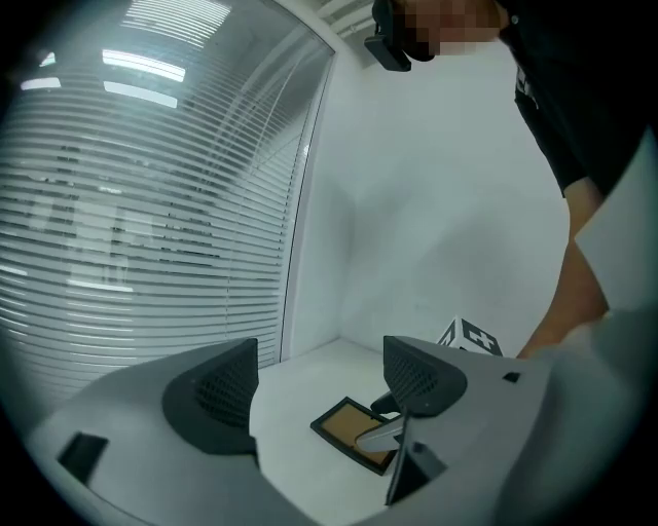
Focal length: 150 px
From the camera's viewpoint, the closer of pixel [277, 228] and pixel [341, 311] is pixel [277, 228].
From the camera's viewpoint, the closer of pixel [218, 264] and pixel [311, 148] is pixel [218, 264].
From the camera's viewpoint, the closer of pixel [295, 163] and pixel [381, 329] is pixel [295, 163].
The depth at pixel [231, 272] is 35.0 cm.
